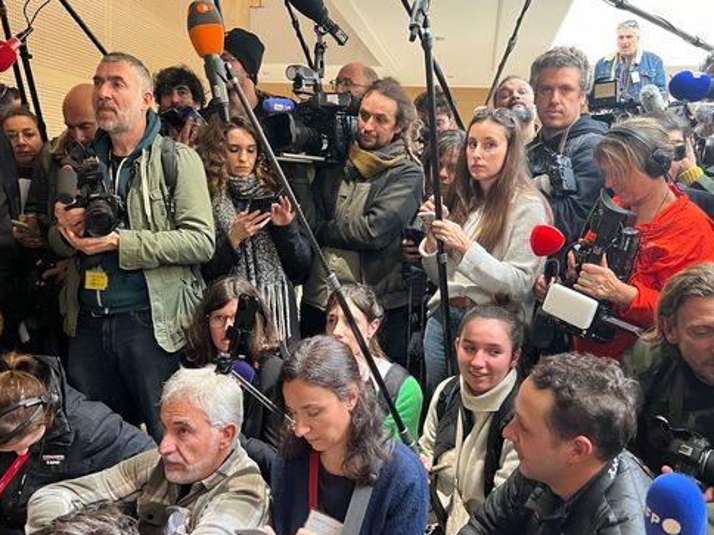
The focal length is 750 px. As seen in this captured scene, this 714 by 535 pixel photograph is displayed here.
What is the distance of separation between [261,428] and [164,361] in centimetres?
34

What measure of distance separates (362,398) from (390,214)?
86 cm

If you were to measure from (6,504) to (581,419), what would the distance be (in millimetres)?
1306

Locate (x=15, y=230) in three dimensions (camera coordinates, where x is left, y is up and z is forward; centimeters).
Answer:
(102, 11, 221)

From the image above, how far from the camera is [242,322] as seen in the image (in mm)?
1584

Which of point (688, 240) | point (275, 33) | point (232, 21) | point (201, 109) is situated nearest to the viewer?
point (688, 240)

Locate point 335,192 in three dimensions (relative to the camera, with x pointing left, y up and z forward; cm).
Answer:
(7, 25, 245)

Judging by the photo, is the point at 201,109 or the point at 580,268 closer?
the point at 580,268

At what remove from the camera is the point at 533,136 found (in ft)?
8.27

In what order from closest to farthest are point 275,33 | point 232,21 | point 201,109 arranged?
point 201,109 < point 232,21 < point 275,33

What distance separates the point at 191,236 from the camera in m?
2.04

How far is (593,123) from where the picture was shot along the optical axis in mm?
2331

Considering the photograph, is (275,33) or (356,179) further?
(275,33)

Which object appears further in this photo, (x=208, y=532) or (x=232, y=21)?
(x=232, y=21)

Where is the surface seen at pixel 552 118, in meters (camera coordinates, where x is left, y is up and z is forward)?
(-0.61, 0.46, 2.34)

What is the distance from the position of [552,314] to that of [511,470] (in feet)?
1.20

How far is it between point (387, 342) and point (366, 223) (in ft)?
1.32

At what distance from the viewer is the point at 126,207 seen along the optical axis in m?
2.06

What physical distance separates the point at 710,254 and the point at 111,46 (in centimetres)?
348

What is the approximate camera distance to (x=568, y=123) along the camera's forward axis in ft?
7.69

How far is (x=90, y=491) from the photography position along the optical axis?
1.67 m

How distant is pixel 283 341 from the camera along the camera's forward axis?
217cm

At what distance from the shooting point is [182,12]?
500cm
